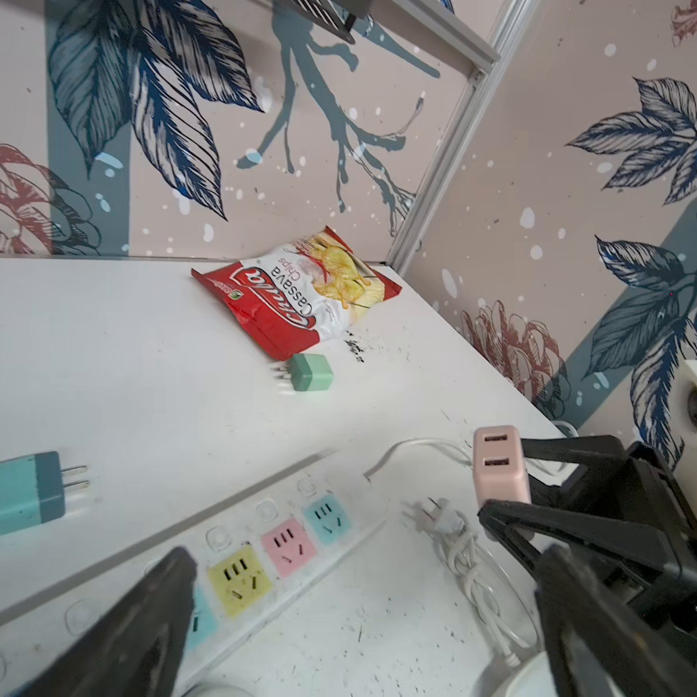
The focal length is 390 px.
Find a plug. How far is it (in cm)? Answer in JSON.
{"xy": [501, 468], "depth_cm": 20.5}
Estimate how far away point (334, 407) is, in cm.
48.3
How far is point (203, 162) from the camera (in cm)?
56.4
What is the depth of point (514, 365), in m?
0.775
